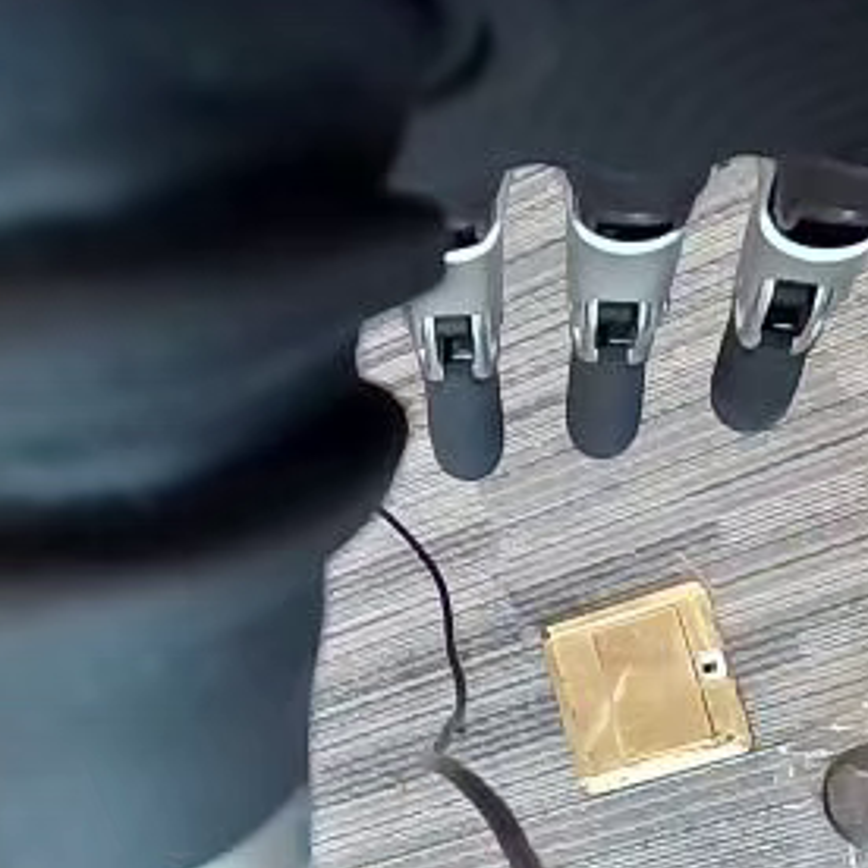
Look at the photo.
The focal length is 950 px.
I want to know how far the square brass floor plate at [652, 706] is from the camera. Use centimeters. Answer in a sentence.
Relative to the camera, the square brass floor plate at [652, 706] sits at a depth of 57.7 cm.
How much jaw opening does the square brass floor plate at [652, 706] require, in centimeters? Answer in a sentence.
Side to side, the width of the square brass floor plate at [652, 706] is about 10.6 cm.
